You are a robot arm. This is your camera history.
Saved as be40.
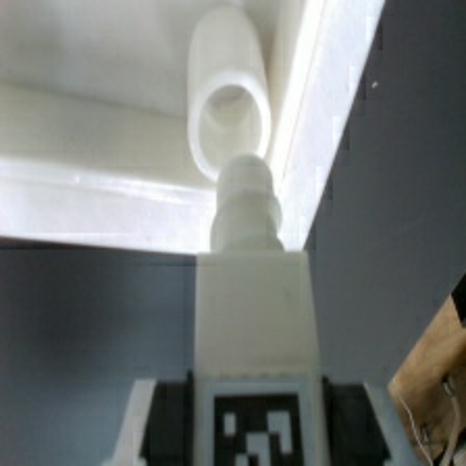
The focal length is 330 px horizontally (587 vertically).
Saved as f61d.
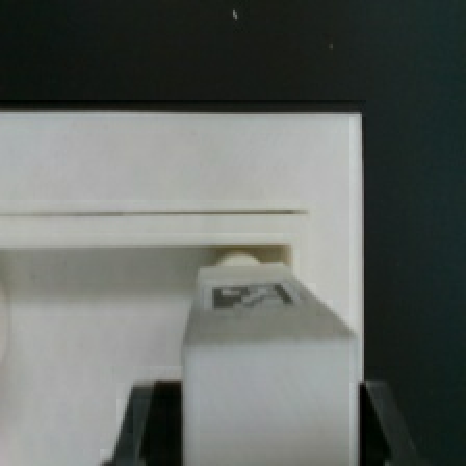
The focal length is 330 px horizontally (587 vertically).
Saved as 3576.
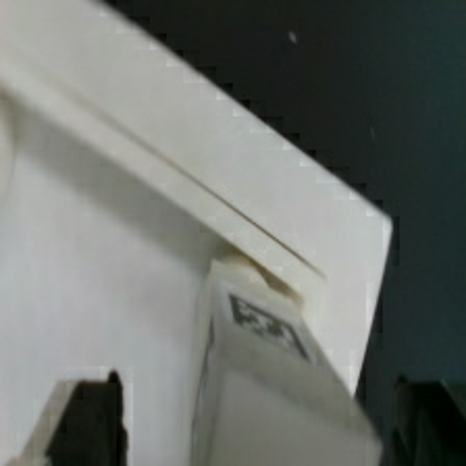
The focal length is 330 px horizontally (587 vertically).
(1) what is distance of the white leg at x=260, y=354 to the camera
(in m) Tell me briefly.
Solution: Roughly 0.072 m.
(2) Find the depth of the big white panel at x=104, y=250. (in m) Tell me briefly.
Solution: The depth is 0.141 m.
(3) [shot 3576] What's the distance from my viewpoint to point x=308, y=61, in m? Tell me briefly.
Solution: 0.148 m or so.
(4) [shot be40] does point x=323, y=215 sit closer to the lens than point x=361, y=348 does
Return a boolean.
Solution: True
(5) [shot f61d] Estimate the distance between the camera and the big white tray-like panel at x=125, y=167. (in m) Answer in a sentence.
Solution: The camera is 0.118 m from the big white tray-like panel at x=125, y=167.
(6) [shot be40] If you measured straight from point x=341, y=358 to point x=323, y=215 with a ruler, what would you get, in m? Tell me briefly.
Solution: roughly 0.114 m
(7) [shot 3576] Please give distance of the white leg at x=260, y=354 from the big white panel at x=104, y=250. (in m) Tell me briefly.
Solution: Close to 0.093 m.
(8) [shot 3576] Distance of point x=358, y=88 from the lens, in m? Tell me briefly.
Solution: Roughly 0.150 m.
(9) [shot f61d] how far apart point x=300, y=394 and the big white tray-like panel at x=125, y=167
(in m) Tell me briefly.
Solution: Around 0.083 m, point to point.
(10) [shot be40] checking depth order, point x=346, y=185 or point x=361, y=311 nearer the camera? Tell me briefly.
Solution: Should be point x=346, y=185.
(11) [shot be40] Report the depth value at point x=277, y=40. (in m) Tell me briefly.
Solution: That's 0.136 m.
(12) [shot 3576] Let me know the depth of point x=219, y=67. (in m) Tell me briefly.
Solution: That's 0.144 m.
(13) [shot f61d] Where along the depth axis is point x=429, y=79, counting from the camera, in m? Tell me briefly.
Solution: Roughly 0.153 m from the viewpoint.
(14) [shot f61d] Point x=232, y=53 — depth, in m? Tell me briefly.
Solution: 0.147 m.
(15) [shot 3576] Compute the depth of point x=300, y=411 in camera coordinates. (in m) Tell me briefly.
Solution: About 0.061 m.
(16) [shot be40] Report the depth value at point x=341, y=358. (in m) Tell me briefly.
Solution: Maybe 0.285 m.
